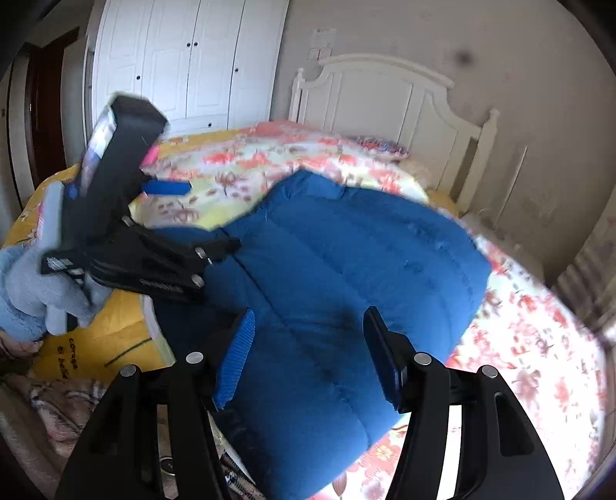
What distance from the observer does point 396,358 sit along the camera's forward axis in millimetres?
79

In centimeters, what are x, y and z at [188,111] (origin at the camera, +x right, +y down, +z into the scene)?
(-101.9, -120.1, 153.2)

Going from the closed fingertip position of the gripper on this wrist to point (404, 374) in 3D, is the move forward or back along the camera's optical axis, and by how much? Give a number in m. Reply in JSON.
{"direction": "back", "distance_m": 0.057}

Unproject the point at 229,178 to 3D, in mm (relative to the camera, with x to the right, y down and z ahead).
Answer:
(-151, -143, 411)

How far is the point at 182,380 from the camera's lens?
62 millimetres

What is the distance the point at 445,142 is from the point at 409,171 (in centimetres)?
28.6

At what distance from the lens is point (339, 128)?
1.416m

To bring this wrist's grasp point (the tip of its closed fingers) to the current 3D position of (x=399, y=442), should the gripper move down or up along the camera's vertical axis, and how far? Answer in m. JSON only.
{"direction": "down", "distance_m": 0.124}

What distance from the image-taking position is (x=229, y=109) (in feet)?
5.687

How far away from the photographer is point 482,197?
3.029ft

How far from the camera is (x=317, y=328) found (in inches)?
5.04

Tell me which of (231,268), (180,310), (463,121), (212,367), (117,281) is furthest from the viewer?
(463,121)

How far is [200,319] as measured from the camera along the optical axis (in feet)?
0.420

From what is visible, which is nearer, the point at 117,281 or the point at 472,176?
the point at 117,281

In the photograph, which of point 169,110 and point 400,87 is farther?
point 169,110

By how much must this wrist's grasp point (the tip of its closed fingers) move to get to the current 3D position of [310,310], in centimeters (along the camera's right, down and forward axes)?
(-0.1, -0.5, 0.6)

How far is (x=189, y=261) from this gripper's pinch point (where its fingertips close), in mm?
84

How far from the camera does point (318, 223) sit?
19.6cm

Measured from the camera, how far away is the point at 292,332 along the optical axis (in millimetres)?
127

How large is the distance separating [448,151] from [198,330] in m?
1.262

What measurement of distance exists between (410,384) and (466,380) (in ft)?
0.079

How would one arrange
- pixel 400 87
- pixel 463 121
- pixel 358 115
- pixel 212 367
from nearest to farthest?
pixel 212 367
pixel 463 121
pixel 400 87
pixel 358 115

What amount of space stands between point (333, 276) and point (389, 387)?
3.51 inches

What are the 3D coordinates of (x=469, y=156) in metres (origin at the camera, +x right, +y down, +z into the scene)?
(0.770, -0.475, 0.886)

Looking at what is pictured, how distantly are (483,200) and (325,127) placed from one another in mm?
1139

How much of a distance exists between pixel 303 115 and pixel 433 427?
1.939 m
